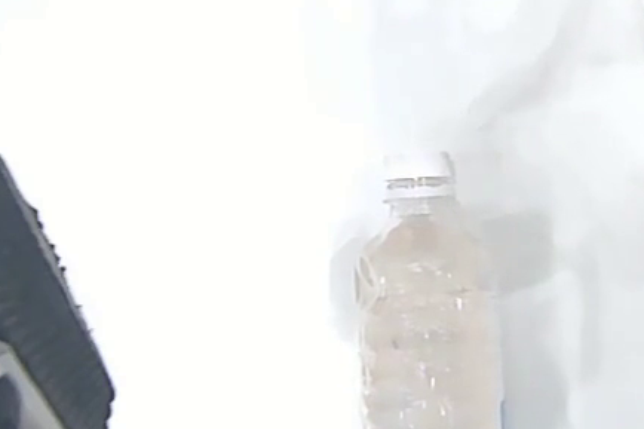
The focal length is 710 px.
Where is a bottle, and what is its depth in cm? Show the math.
Position in the image: (434, 401)
Edge pixels: (359, 379), (502, 372)
Span in pixels = √((502 - 359)² + (379 - 372)²) = 143 px
Actual span ≈ 6.4 cm
Depth = focal length · actual span / span in pixels = 710 · 6.4 / 143 = 31.8 cm
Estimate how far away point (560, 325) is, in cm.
34.9
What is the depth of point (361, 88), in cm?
34.7
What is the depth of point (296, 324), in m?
0.34
